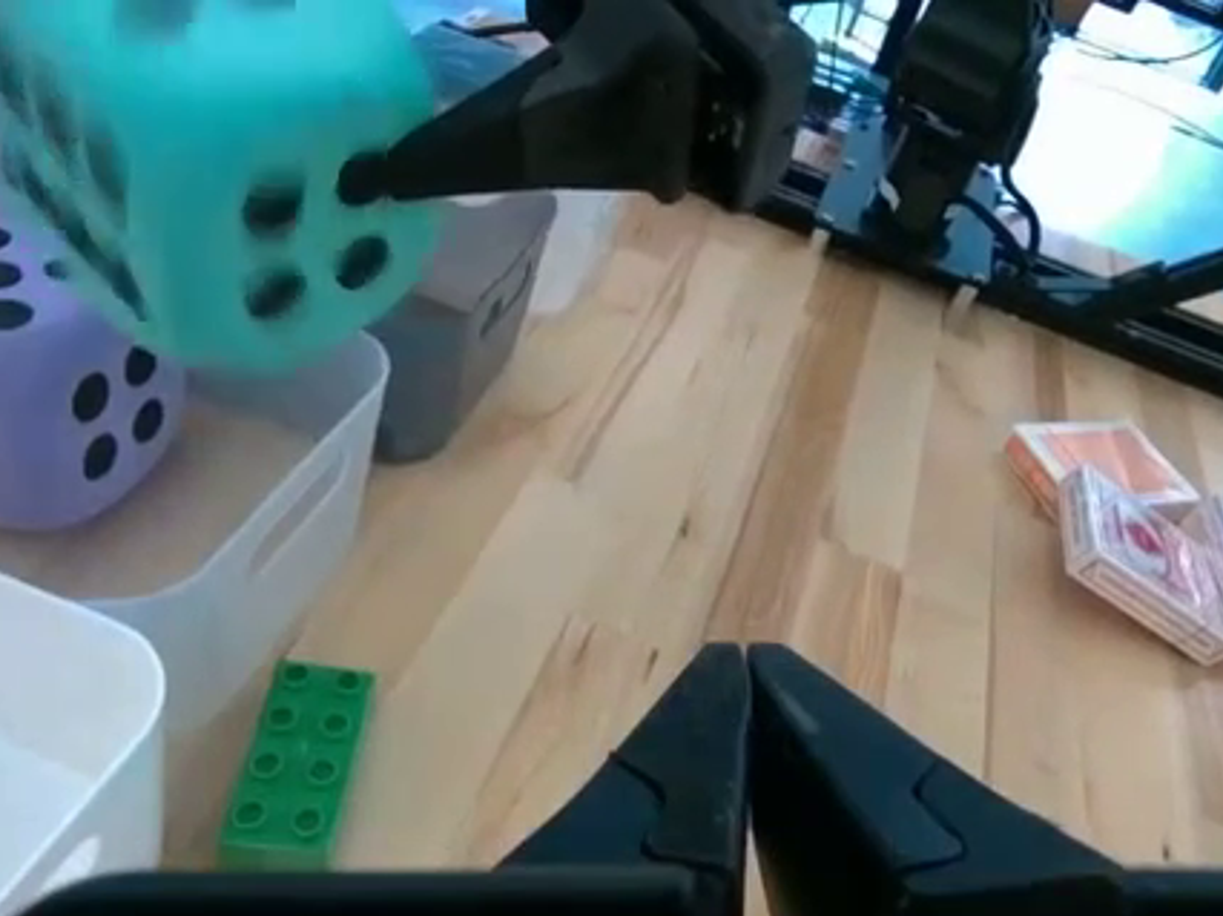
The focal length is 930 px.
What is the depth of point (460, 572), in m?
0.370
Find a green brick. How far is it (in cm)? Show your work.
Location: (282, 814)
Edges: (248, 758), (345, 783)
Size in the image = sqrt((345 - 248)^2 + (783 - 758)^2) = 100 px
Actual size: about 3.0 cm
Depth = focal length * actual size / size in the image = 930 * 3.0 / 100 = 27.9 cm
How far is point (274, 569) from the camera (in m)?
0.296
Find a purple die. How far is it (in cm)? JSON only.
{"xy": [4, 403], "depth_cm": 28.1}
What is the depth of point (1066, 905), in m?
0.039
